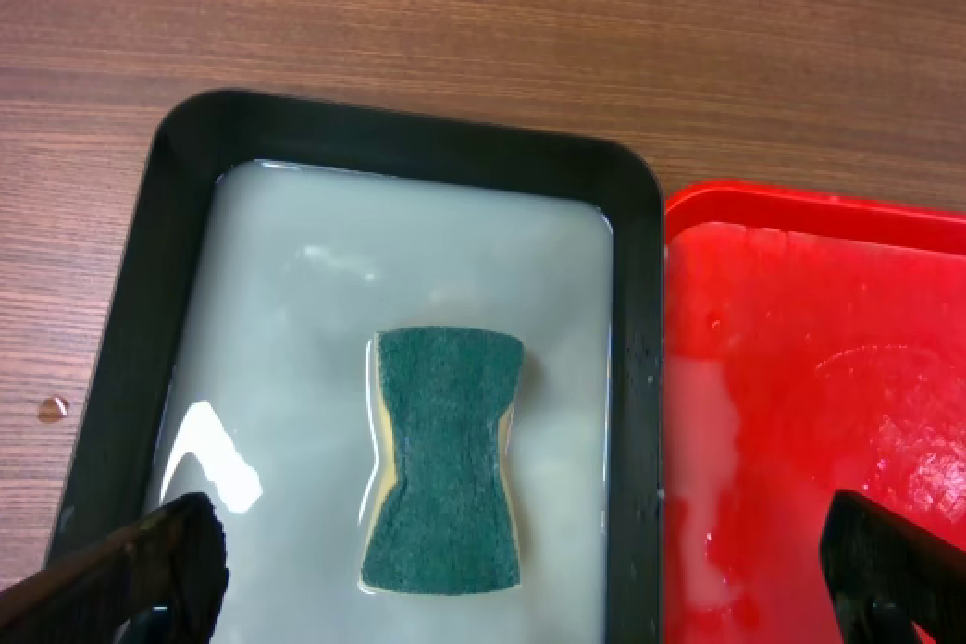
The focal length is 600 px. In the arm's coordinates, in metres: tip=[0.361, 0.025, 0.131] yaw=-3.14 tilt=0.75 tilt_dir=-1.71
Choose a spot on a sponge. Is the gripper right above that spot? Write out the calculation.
Sponge: at (441, 544)
Where the gripper would land: (476, 505)
Offset right in the image: about -0.011 m
Offset up in the image: about -0.012 m
Image right, in the arm's axes = (cos(yaw), sin(yaw)) = (cos(-3.14), sin(-3.14)) = (-1.000, -0.002)
Image up, in the arm's axes = (-sin(yaw), cos(yaw)) = (0.002, -1.000)
Move = offset right * image right + offset up * image up = -0.011 * (-1.000, -0.002) + (-0.012) * (0.002, -1.000) = (0.011, 0.012) m
Goal = tip + move = (0.361, 0.025) + (0.011, 0.012) = (0.372, 0.037) m
Distance to move = sqrt(0.011^2 + 0.012^2) = 0.016 m
Lined up (within 0.02 m)? 0.016 < 0.02, so yes
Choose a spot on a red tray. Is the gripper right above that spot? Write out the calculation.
Red tray: at (889, 332)
Where the gripper would land: (476, 505)
Offset right in the image: about 0.190 m
Offset up in the image: about 0.077 m
Image right, in the arm's axes = (cos(yaw), sin(yaw)) = (cos(-3.14), sin(-3.14)) = (-1.000, -0.002)
Image up, in the arm's axes = (-sin(yaw), cos(yaw)) = (0.002, -1.000)
Move = offset right * image right + offset up * image up = 0.190 * (-1.000, -0.002) + 0.077 * (0.002, -1.000) = (-0.190, -0.077) m
Goal = tip + move = (0.361, 0.025) + (-0.190, -0.077) = (0.171, -0.052) m
Distance to move = sqrt((-0.190)^2 + (-0.077)^2) = 0.205 m
Lined up (within 0.02 m)? 0.205 >= 0.02, so no
